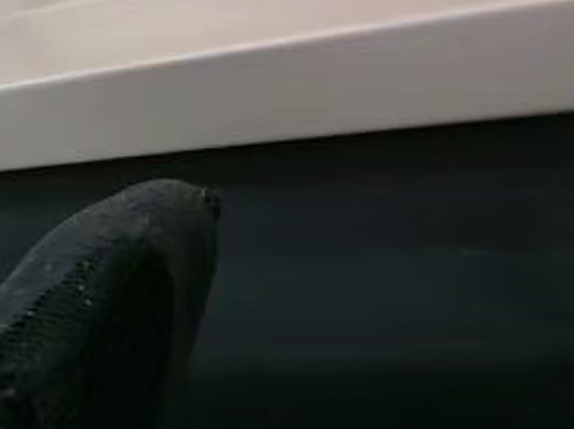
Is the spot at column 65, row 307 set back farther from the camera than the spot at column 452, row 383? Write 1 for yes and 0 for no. 0
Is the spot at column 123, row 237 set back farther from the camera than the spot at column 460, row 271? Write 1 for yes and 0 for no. 0
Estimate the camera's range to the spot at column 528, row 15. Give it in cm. 17.5
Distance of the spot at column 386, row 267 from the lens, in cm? 19.9
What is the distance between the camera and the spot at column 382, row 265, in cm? 20.0
